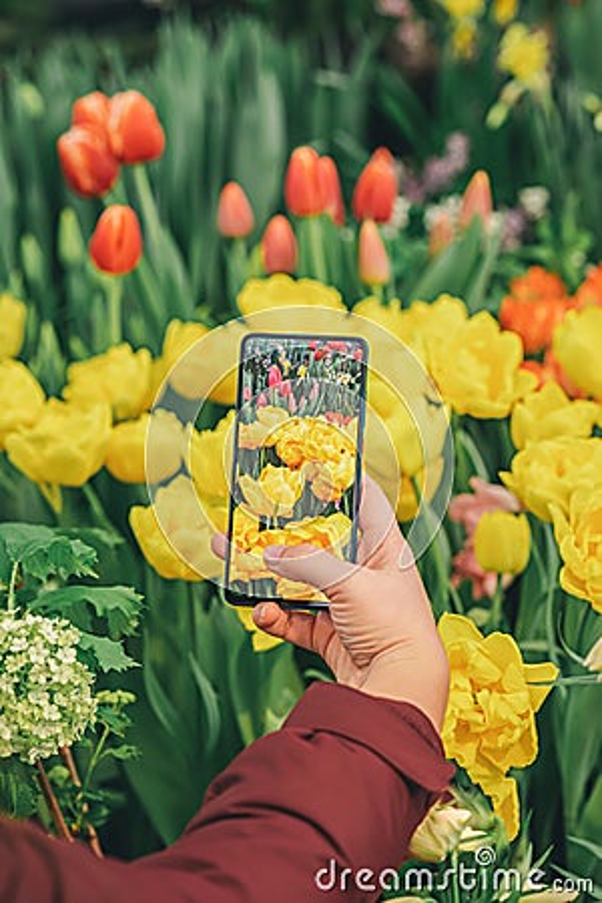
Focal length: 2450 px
Query: The smartphone at (293,458) closer than 0.7 metres to the lens? Yes or no?
Result: No.
Query: what's the real distance the yellow tulip at (492,709) to pixel (312,510)
Give it in metres. Number only.
Result: 0.18
Query: Determine the distance from the smartphone at (293,458) to pixel (500,729). Give it in metres. Number only.
Result: 0.22
Query: Give me the range from the camera to pixel (312,510). Give it in metres. Number only.
Result: 1.39
Query: Range to the yellow tulip at (492,709)? Give it in metres. Number only.
Result: 1.47
Query: What's the as-the-crow-flies distance from pixel (358,635) to pixel (586,566)? Give it in metres. Number only.
Result: 0.20
Query: From this vantage point, how far off is pixel (358,635)? Give it in metres. Number only.
Result: 1.36
